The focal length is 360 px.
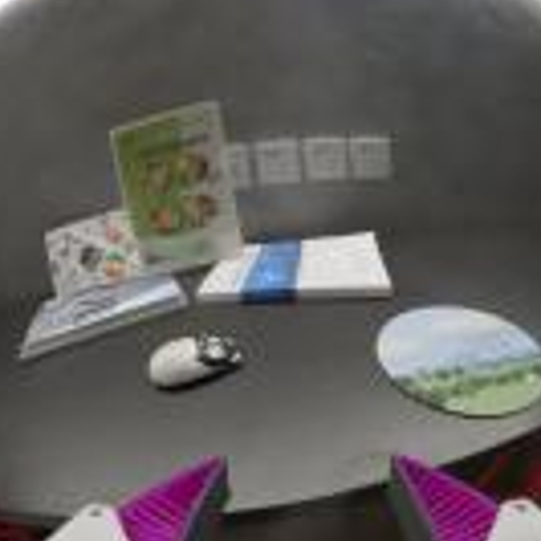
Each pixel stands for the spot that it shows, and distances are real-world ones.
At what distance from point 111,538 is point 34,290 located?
863 millimetres

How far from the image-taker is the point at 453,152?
75.9cm

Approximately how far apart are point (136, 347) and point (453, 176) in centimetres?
78.7

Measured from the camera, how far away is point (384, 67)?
2.239 feet

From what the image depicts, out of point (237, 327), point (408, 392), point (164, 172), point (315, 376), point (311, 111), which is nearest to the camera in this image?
point (408, 392)

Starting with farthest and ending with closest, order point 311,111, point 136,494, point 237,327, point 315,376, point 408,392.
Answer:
1. point 311,111
2. point 237,327
3. point 315,376
4. point 408,392
5. point 136,494

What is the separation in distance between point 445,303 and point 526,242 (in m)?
0.498

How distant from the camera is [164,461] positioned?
263mm

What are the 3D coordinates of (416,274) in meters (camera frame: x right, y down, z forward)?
(0.254, 0.002, 0.587)

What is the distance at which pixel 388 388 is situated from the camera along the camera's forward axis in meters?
0.323

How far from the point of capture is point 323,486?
0.741 feet

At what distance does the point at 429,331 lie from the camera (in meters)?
0.407

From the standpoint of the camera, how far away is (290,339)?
17.00 inches

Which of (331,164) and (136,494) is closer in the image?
(136,494)

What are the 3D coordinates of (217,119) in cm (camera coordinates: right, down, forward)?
(-10.1, -28.2, 61.6)

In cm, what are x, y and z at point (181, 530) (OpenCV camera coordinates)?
(-3.2, 8.2, 9.0)

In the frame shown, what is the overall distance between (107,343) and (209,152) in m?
0.381

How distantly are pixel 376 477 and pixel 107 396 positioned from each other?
0.300 m

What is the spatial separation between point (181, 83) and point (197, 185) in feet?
0.788

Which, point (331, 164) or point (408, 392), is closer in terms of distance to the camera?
point (408, 392)

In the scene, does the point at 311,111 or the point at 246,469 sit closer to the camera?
the point at 246,469

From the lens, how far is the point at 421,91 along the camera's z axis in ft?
2.319

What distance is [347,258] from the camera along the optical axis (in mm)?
621
